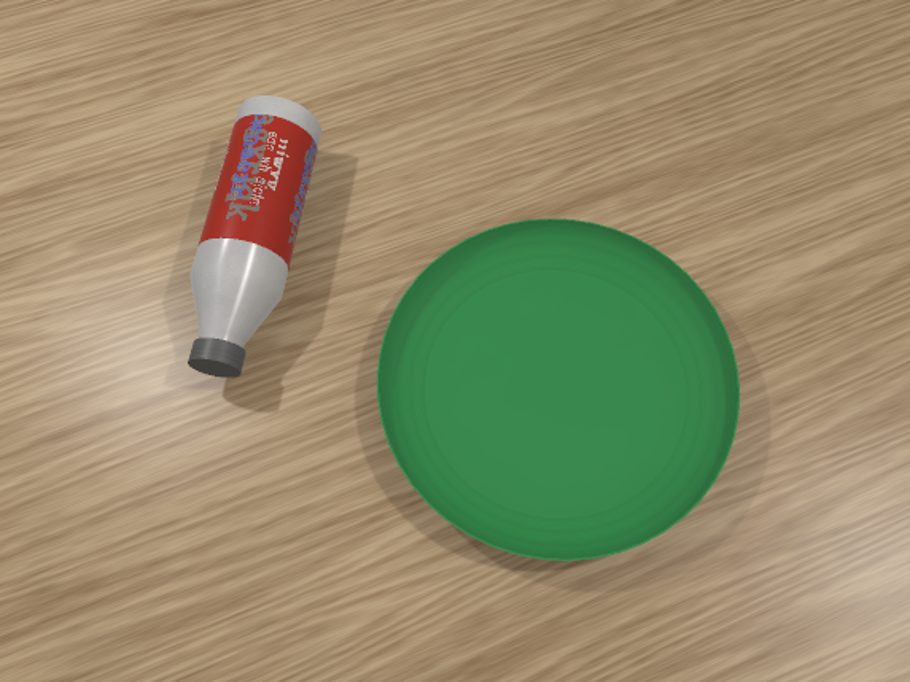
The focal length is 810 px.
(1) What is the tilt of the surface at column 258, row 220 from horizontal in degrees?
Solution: 27
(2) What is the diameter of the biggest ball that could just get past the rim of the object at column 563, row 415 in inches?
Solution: 8.2
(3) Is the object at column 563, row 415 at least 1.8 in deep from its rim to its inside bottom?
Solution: nope
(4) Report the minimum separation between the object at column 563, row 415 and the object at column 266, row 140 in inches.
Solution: 2.7
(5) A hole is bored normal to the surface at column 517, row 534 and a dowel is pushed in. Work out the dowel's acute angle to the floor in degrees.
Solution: 56
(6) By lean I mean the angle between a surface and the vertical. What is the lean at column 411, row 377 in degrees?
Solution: 62
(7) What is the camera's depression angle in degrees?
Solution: 67
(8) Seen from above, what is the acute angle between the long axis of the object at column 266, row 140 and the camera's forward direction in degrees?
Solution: 12
